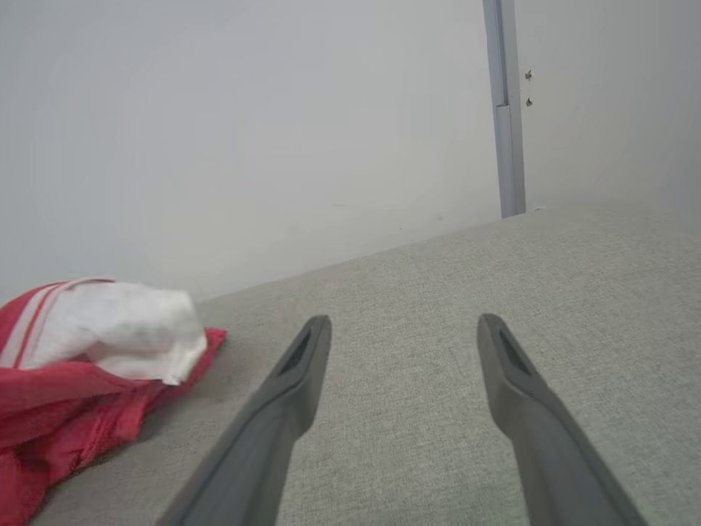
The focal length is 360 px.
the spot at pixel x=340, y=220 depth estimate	51.7cm.
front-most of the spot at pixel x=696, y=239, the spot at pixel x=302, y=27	The spot at pixel x=696, y=239.
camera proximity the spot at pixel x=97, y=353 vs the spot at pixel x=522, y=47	The spot at pixel x=97, y=353.
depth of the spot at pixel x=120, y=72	42.6cm.
